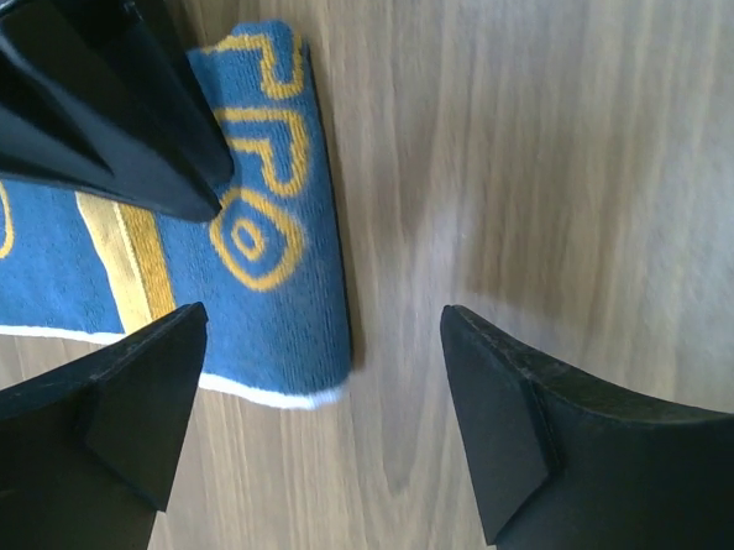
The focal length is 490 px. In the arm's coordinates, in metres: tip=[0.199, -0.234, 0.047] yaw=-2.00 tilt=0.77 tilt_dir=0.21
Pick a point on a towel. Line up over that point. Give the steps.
Towel: pixel (43, 260)
Spot straight below the gripper: (375, 279)
Offset right in the image: about -0.186 m
Offset up in the image: about -0.015 m, ignoring height (the point only appears above the landing spot because of the viewpoint)
Image right, in the arm's axes = (cos(yaw), sin(yaw)) = (cos(-2.00), sin(-2.00)) = (-0.416, -0.909)
Image up, in the arm's axes = (-sin(yaw), cos(yaw)) = (0.909, -0.416)
Move = offset right * image right + offset up * image up = -0.186 * (-0.416, -0.909) + (-0.015) * (0.909, -0.416) = (0.064, 0.175) m
Target = tip + move = (0.199, -0.234) + (0.064, 0.175) = (0.263, -0.059) m
Length of the move = sqrt(0.064^2 + 0.175^2) = 0.186 m
Lined up before moving (within 0.02 m)? 0.186 >= 0.02, so no
